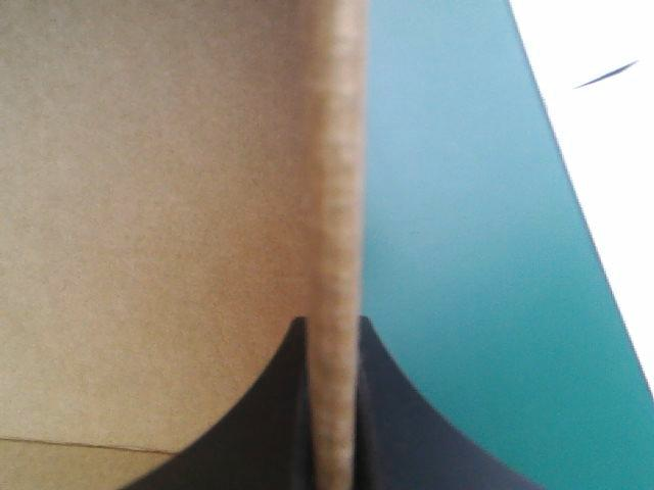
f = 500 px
**Camera distance of the brown box seen at column 153, row 204? [mm] No need to be exact.**
~150 millimeters

**Would you say the surface at column 646, row 115 is behind the surface at column 137, row 133, depth-wise, from the camera's view?**
yes

**Tell me the distance from the viewpoint to the surface at column 584, row 142. [mm] No need to be exact.**
~241 millimeters

**For this image, determine the depth of the surface at column 491, row 86. [mm] No need to be exact.**
~233 millimeters

**Say how far the brown box seen at column 153, row 204 is from the surface at column 425, row 26. [mm] No need to be exact.**
~149 millimeters

**From this vantage point, how far off is the surface at column 425, row 26? [mm] No need to be exact.**
~229 millimeters

